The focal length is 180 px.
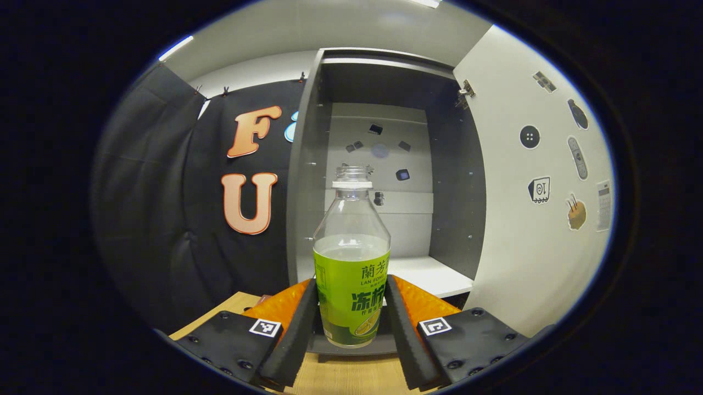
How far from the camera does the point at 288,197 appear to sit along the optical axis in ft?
0.857

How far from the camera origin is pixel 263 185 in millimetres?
694

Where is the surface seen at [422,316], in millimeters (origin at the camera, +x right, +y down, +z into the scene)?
(42, 78, 75)

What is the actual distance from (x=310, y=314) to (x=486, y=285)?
338 mm

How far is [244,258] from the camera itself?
684 mm

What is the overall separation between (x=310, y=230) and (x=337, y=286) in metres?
0.250

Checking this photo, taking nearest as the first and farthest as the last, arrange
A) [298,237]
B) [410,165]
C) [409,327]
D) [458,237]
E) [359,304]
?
[409,327], [359,304], [298,237], [458,237], [410,165]

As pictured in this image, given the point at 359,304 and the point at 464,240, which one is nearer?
the point at 359,304

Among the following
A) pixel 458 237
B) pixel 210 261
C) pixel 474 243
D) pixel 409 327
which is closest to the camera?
pixel 409 327

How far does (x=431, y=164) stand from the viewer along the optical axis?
566mm

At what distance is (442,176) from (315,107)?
16.64 inches

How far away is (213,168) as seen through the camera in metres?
0.699

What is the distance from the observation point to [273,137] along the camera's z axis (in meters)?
0.726

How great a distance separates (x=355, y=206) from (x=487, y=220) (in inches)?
12.35

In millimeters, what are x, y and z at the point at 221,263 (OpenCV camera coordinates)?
(-680, 383, 682)

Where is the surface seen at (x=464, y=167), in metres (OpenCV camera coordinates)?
(0.289, -0.092, 0.369)

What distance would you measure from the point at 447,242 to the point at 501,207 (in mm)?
235

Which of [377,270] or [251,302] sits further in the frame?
[251,302]

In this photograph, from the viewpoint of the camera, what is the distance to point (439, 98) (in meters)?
0.444

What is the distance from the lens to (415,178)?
1.838 feet

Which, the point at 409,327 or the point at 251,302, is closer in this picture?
the point at 409,327

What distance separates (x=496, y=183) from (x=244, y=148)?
95.9 cm

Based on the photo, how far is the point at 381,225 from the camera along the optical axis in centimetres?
12.9
